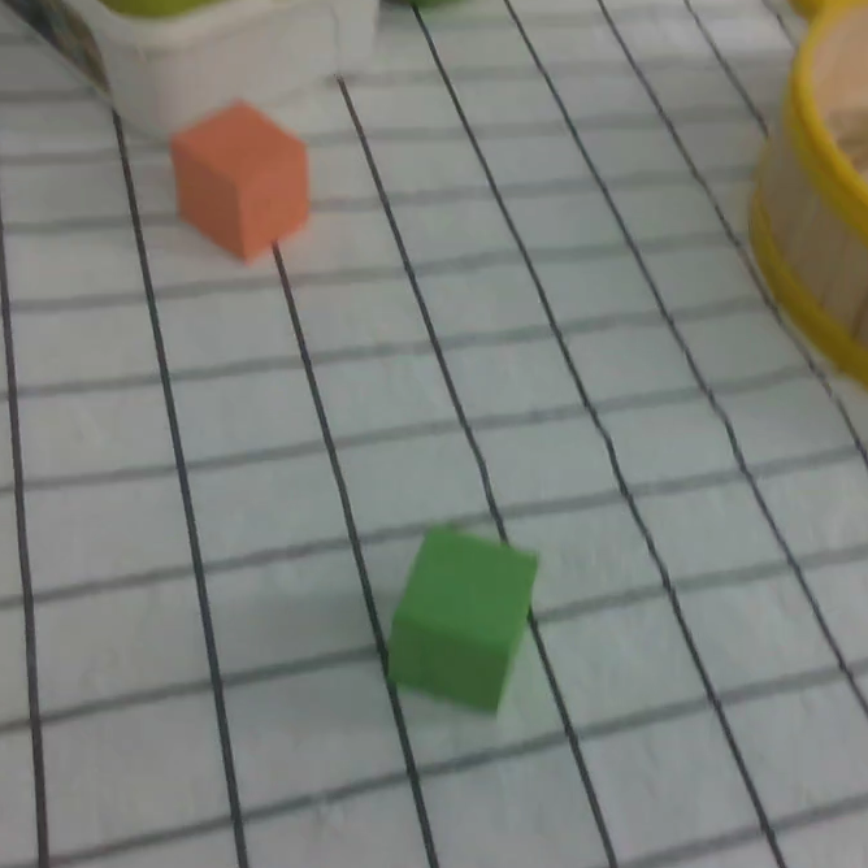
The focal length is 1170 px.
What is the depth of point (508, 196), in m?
0.516
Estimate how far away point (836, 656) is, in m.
0.393
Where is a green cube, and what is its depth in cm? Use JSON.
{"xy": [463, 610], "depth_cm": 33.8}
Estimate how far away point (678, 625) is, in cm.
39.0
